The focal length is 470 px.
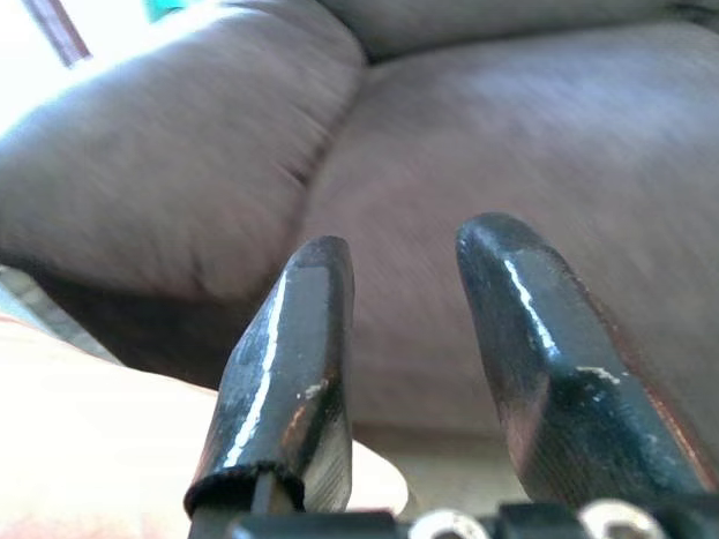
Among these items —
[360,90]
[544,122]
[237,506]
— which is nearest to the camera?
[237,506]

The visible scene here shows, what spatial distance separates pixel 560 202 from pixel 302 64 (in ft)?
1.103

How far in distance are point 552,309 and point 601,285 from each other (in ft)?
1.068

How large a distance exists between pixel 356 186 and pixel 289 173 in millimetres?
65

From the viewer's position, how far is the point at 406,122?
19.63 inches

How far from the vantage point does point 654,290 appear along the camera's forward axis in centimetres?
34.0

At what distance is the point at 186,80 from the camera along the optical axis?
0.411 m

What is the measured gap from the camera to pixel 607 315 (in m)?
0.063

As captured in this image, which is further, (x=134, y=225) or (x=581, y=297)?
(x=134, y=225)

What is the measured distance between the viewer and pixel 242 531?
0.171 feet

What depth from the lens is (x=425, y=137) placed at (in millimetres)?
465

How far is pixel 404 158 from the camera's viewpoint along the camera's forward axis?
0.451m

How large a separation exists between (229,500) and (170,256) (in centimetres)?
29.9

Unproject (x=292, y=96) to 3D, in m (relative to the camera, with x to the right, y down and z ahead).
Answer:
(-0.070, -0.181, 0.482)

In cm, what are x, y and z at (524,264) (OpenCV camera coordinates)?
(2.5, -0.1, 6.9)

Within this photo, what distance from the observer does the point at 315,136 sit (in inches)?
19.26

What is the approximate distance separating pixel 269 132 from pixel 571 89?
30.9 cm

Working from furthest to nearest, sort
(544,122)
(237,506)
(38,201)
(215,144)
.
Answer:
(544,122), (215,144), (38,201), (237,506)

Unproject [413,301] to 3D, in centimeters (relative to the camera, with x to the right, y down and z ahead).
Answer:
(4.4, 2.6, 37.8)

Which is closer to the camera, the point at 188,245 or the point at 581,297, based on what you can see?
the point at 581,297

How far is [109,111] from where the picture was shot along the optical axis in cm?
36.1

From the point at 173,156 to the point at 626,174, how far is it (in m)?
0.360
